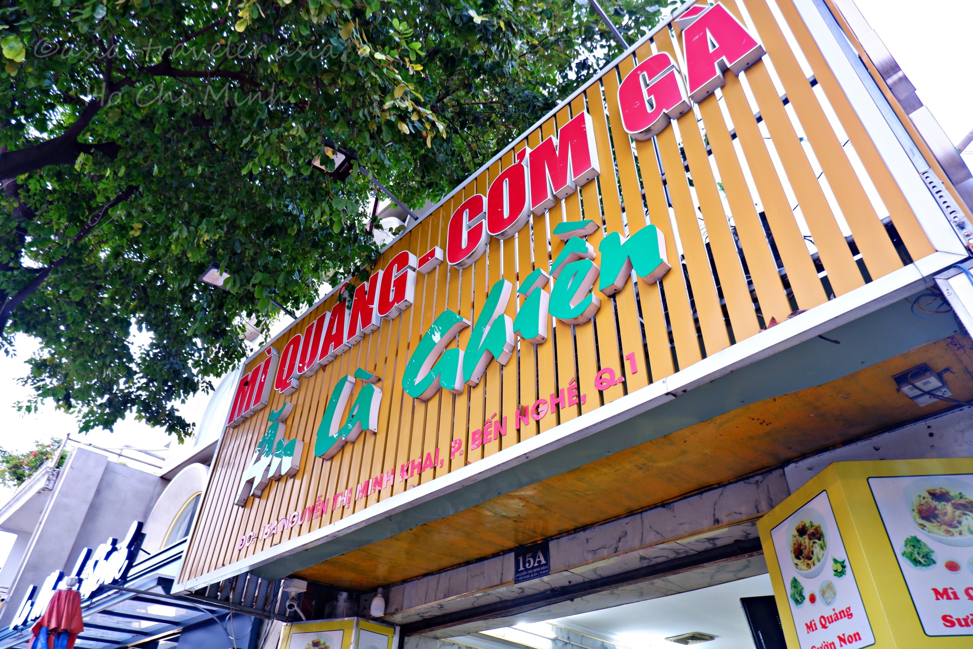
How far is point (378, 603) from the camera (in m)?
4.00
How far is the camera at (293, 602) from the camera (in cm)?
414.0
